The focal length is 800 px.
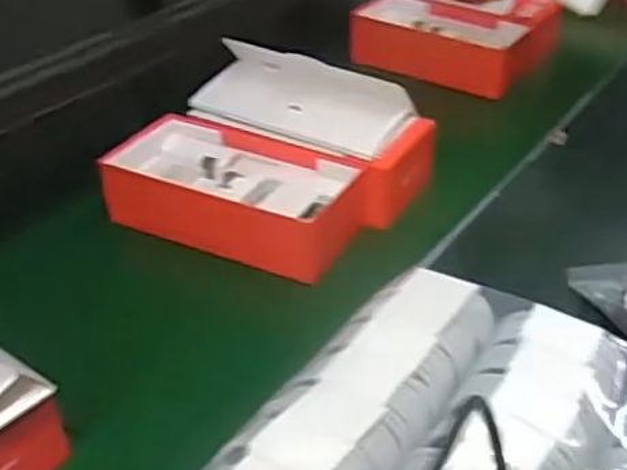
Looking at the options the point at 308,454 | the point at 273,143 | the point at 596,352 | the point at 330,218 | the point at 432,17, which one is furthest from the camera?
the point at 432,17

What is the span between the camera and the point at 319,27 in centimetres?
118.5

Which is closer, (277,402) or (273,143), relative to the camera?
(277,402)

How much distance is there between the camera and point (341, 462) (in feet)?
1.036

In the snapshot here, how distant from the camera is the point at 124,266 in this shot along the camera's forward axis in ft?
1.903

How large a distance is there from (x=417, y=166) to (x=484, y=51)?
225 mm

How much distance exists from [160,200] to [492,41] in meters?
0.443

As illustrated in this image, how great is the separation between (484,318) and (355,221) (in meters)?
0.213

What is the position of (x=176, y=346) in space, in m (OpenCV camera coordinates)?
(-0.091, 0.076, 0.548)

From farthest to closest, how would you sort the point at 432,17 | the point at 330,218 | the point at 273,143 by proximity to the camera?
the point at 432,17 → the point at 273,143 → the point at 330,218

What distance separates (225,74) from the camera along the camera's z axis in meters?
0.680

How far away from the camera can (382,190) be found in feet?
1.981

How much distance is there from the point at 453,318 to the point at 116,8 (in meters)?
1.243

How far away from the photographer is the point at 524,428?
326mm

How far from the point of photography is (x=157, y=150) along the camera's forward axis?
65.7 centimetres

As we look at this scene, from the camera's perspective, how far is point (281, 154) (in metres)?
0.641

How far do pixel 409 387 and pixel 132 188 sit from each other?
0.324m

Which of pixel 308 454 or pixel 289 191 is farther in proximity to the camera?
pixel 289 191

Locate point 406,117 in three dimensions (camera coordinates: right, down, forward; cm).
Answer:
(7.5, -9.3, 63.3)

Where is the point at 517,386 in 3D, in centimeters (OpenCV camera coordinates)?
(9.1, 6.7, 34.4)

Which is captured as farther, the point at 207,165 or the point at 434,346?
the point at 207,165

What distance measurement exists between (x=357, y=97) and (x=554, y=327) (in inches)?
12.74

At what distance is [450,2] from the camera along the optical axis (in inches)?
35.41
